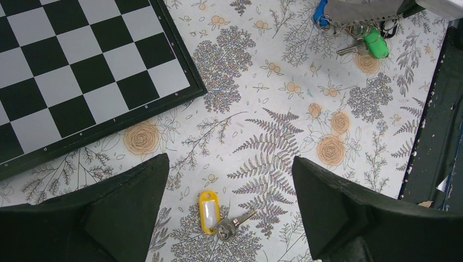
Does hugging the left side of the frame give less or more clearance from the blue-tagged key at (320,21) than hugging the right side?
more

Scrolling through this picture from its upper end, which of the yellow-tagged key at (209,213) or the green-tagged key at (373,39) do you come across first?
the green-tagged key

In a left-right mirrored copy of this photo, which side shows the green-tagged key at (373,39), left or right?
left

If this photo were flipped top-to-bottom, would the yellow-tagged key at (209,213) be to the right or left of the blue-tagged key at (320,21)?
left

